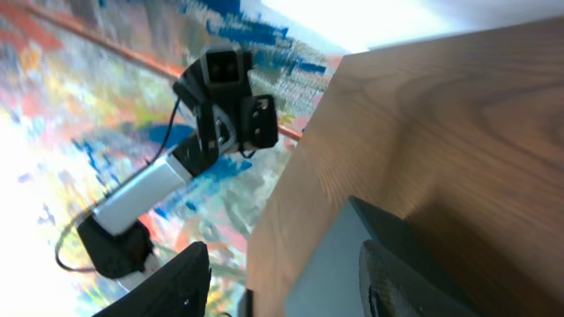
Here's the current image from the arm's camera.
From the viewpoint of this photo, pixel (441, 139) is 37 cm away.
From pixel (319, 195) to pixel (474, 94) it is 38 cm.
Pixel (474, 94) lies at roughly 35 cm from the camera.
Pixel (20, 282) lies at roughly 148 cm from the camera.
Relative to the camera, pixel (290, 75) sits at a depth of 125 cm.
The distance between the lens and pixel (319, 195) is 66 cm.
